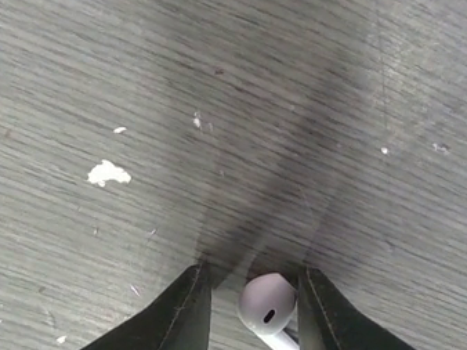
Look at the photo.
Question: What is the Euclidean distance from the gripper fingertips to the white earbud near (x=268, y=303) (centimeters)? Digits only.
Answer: 0.8

